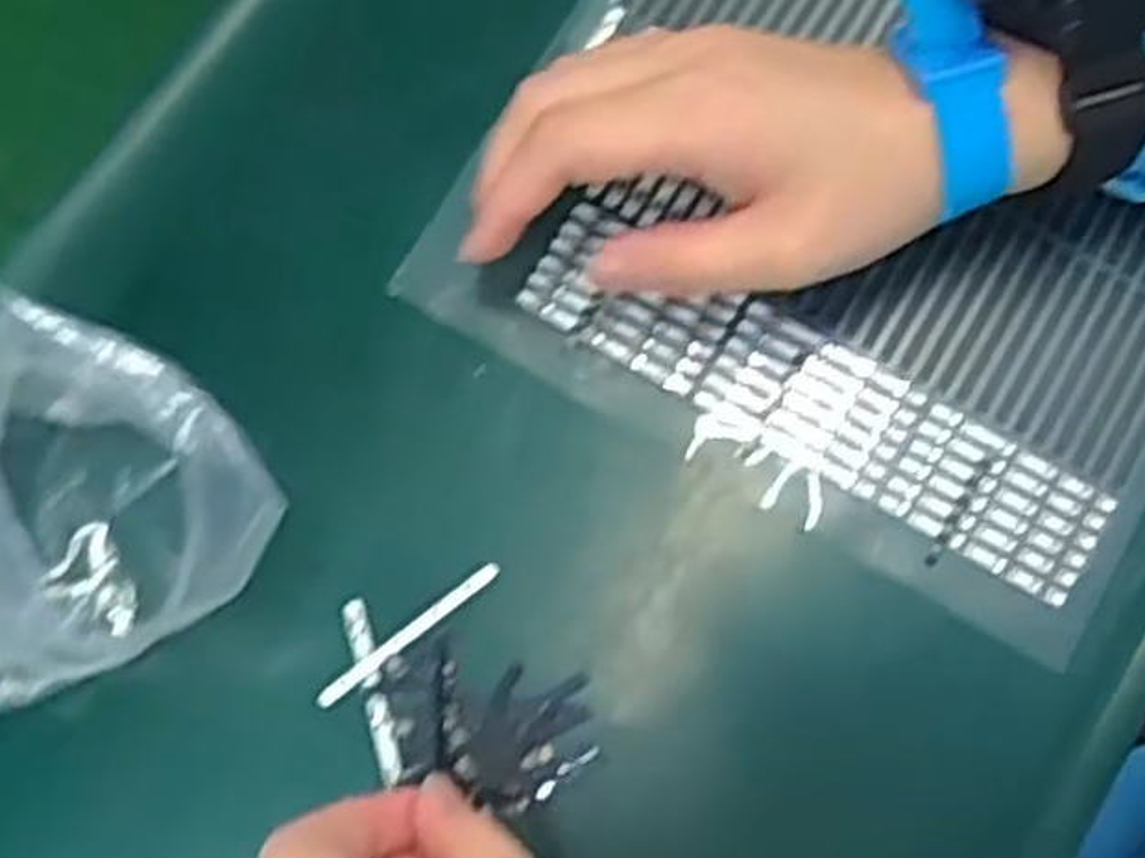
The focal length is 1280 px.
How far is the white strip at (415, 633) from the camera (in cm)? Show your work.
Edges: (319, 707), (491, 562)
Physical size ≈ 6.5 cm
Size in pixels = √((491 - 319)² + (707 - 562)²) = 225 px
Depth = focal length · physical size / size in pixels = 1280 · 6.5 / 225 = 37.0 cm
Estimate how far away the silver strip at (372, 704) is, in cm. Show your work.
Edges: (351, 599), (396, 784)
Physical size ≈ 5.4 cm
Size in pixels = √((396 - 351)² + (784 - 599)²) = 190 px
Depth = focal length · physical size / size in pixels = 1280 · 5.4 / 190 = 36.4 cm
